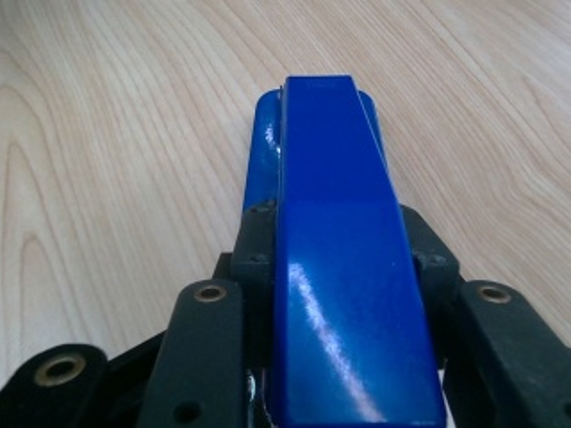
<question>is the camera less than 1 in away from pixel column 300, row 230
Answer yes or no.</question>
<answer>no</answer>
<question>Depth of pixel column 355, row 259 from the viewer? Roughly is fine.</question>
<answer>It's about 3 in away.</answer>
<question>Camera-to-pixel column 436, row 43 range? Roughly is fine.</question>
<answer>It's about 8 in away.</answer>
